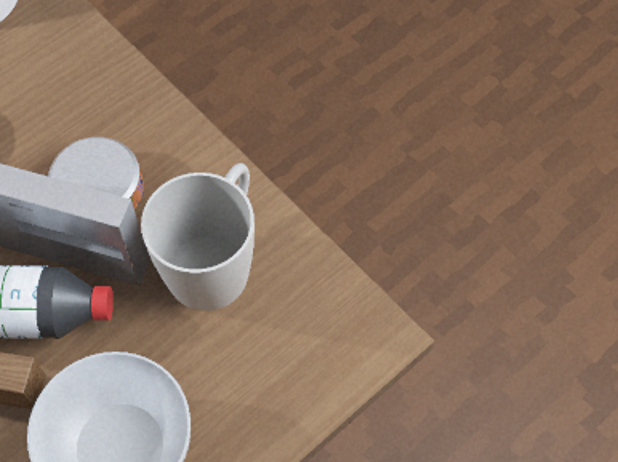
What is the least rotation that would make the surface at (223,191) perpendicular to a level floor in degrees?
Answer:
3°
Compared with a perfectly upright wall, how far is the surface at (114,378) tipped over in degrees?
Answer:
30°
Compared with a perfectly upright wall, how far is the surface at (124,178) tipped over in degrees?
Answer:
88°
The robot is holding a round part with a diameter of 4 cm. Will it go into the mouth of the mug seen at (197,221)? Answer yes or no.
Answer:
Yes
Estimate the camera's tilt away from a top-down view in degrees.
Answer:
27°
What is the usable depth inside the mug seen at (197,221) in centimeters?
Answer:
10 cm
